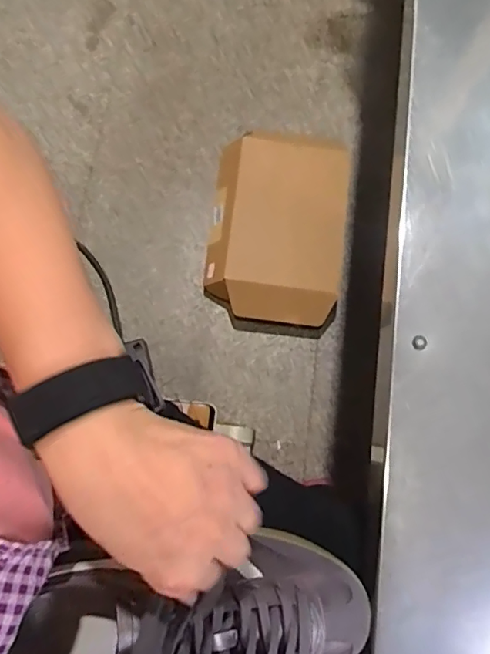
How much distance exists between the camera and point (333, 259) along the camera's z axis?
1.201m

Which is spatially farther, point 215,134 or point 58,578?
point 215,134

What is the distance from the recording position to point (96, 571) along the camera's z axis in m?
0.319

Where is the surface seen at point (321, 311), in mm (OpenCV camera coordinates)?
(170, -33, 1112)

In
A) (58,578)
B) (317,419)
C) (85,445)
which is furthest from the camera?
(317,419)

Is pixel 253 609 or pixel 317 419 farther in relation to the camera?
pixel 317 419

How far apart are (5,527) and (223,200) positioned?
1023 mm

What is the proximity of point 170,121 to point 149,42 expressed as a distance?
28.3 centimetres

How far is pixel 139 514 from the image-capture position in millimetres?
228

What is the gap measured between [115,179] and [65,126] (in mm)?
232

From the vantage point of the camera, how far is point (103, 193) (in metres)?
1.272

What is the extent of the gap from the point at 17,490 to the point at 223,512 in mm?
117

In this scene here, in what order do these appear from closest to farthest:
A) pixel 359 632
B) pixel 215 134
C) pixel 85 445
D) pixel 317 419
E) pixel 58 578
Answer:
pixel 85 445, pixel 58 578, pixel 359 632, pixel 317 419, pixel 215 134

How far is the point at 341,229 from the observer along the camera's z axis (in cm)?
120.8

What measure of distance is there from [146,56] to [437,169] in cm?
87.5

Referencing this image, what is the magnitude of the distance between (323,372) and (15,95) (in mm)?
1102

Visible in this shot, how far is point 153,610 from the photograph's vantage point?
279mm

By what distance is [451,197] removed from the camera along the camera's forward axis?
1.424 m

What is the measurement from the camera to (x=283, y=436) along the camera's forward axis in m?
1.104

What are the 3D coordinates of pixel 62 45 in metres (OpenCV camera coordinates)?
(-0.513, -0.791, 1.416)

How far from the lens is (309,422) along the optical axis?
3.658 ft

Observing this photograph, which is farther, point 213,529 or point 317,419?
point 317,419

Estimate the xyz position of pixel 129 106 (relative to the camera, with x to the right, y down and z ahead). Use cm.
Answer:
(-30.5, -58.3, 133.2)
